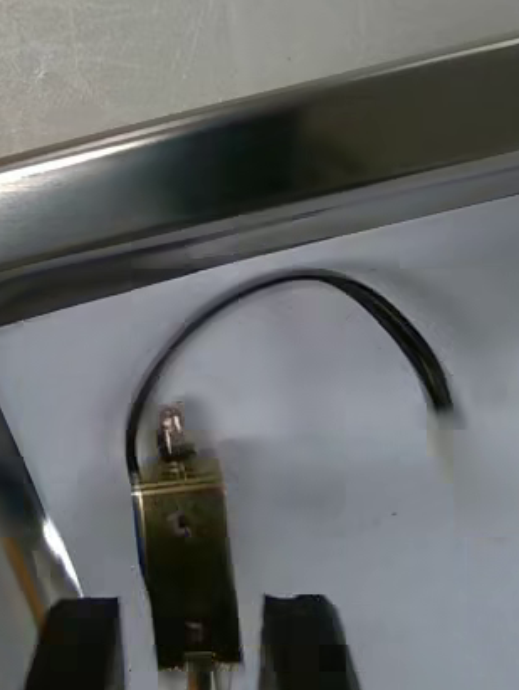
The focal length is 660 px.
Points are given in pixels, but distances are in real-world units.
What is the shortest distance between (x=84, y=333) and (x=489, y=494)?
3.04 inches

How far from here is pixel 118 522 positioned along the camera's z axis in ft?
0.394

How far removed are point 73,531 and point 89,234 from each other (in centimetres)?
6.6

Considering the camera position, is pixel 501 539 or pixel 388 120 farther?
pixel 501 539

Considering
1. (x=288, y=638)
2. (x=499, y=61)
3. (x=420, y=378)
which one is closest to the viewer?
(x=499, y=61)

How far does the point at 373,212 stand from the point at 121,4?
4.9cm

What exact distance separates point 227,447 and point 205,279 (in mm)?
30

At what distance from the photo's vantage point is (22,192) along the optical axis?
0.240 feet

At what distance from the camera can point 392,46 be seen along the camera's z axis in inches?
3.91

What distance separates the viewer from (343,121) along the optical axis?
7.3 centimetres

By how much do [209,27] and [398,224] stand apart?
0.042 m

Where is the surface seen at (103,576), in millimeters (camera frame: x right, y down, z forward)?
(-29, 43, 124)

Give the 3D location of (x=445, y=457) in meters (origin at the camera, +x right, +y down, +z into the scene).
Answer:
(0.033, 0.020, 0.121)

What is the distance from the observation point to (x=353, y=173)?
7.6 centimetres

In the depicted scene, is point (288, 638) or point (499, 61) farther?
point (288, 638)

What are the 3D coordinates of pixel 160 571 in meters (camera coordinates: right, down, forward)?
(-0.016, 0.036, 0.107)

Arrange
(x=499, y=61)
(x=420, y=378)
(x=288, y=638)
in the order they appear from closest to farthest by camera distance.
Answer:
(x=499, y=61), (x=288, y=638), (x=420, y=378)

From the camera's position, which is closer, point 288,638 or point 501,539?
point 288,638

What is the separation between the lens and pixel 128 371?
0.110 m

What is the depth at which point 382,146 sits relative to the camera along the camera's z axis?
0.075 meters

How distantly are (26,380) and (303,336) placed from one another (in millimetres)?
47

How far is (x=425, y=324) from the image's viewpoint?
0.112 m

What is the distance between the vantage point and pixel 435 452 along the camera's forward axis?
4.74 inches
